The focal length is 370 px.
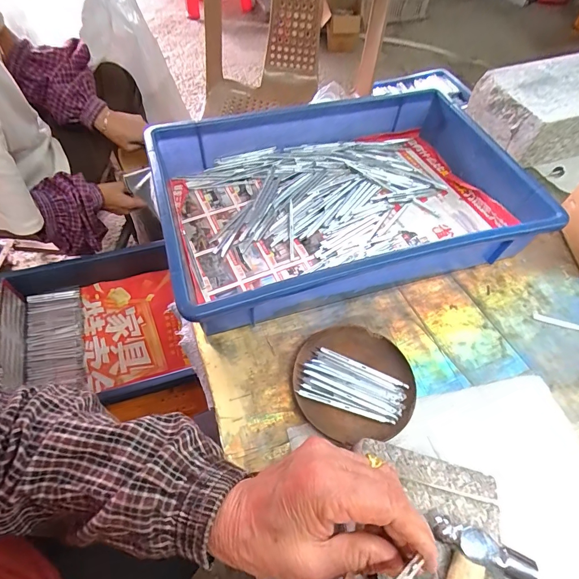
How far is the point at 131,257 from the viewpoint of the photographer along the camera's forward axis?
27.86 inches

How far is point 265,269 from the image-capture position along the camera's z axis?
1.423 feet

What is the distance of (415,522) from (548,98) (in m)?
0.591

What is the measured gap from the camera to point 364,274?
37.3cm

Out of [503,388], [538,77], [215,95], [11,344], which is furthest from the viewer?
[215,95]

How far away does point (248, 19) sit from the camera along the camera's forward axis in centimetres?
163.1

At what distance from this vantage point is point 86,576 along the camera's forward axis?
34.2cm

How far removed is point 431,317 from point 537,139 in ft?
1.033

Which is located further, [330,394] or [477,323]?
[477,323]

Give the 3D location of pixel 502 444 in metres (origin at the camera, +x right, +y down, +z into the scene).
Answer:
(0.201, 0.147, 0.351)

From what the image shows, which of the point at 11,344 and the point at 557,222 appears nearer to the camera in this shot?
the point at 557,222

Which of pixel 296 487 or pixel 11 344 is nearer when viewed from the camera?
pixel 296 487

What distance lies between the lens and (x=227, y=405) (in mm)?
346

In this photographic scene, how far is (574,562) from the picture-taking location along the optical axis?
0.303 meters

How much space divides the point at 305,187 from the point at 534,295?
30.8cm

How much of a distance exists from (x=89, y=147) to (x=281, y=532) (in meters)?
0.855

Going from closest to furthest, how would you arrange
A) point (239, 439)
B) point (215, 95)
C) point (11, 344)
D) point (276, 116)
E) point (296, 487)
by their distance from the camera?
point (296, 487) < point (239, 439) < point (276, 116) < point (11, 344) < point (215, 95)

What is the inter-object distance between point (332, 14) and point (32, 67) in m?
1.330

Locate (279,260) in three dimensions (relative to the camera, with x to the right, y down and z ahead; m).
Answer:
(-0.013, -0.035, 0.446)

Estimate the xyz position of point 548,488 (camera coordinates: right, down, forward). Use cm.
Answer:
(23.2, 17.9, 33.3)

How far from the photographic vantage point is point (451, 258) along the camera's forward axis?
417 millimetres

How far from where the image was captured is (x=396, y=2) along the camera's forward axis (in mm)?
1767

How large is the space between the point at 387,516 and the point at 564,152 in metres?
0.615
